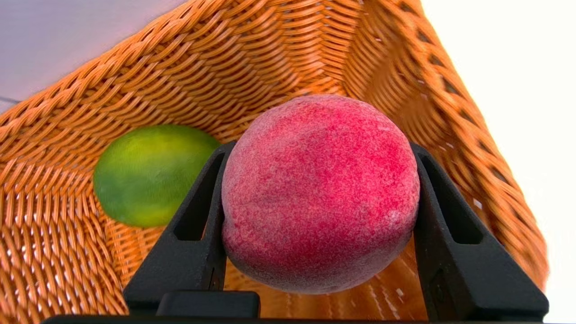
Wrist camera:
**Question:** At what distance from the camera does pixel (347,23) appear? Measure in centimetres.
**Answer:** 15.9 centimetres

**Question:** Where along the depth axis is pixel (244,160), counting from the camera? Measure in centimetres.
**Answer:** 8.9 centimetres

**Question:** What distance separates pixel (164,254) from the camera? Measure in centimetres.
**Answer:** 7.6 centimetres

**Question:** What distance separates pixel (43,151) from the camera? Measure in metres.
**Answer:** 0.194 metres

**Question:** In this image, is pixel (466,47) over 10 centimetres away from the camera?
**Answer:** yes

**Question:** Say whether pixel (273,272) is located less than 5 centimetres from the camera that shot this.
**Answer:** no

